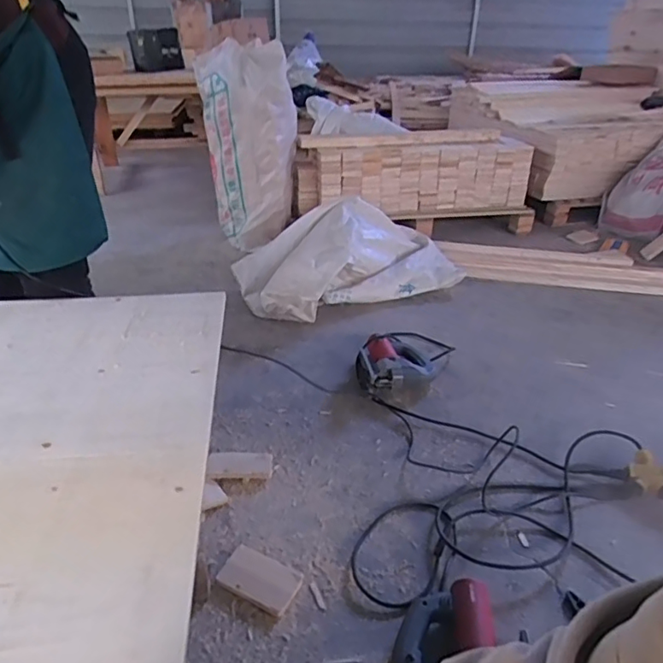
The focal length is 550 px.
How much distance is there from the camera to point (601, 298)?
195.0 centimetres

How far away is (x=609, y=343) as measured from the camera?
5.547ft

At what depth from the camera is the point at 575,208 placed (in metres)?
2.503

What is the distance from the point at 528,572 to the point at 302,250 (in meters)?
1.114

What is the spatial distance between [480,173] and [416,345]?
0.955 metres

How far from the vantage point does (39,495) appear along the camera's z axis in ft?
2.228

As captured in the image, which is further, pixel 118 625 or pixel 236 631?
pixel 236 631

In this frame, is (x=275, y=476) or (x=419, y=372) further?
(x=419, y=372)

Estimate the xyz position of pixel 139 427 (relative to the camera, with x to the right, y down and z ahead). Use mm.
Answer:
(-279, 140, 798)

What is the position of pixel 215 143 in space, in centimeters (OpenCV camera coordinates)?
(-44.9, -72.8, 212.7)

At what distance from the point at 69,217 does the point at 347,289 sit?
0.956 metres

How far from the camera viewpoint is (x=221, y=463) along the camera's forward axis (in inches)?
48.49

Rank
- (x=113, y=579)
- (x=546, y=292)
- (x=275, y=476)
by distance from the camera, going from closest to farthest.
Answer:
(x=113, y=579)
(x=275, y=476)
(x=546, y=292)

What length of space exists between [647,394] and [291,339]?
1004mm

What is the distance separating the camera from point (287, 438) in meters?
1.313

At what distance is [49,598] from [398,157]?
1917 mm

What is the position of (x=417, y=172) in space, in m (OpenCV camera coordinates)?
(0.336, -0.624, 2.148)

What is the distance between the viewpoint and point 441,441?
1.308 metres

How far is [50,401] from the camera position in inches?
33.21

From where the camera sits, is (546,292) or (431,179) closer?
(546,292)

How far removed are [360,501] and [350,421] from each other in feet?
0.866

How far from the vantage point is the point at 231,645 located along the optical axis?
89.3cm

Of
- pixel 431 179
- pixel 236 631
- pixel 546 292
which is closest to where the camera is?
pixel 236 631
